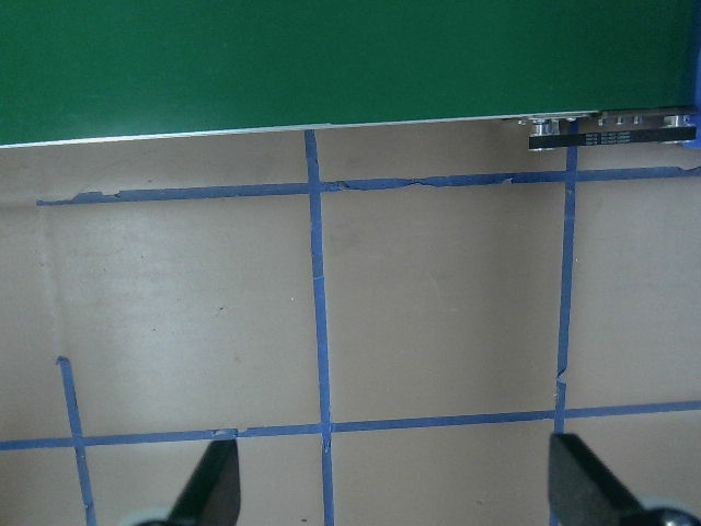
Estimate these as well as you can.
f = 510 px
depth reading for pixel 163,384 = 19.6 inches
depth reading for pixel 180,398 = 19.8 inches
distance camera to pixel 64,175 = 17.9 inches
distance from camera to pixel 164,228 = 18.4 inches
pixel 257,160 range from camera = 18.1 inches
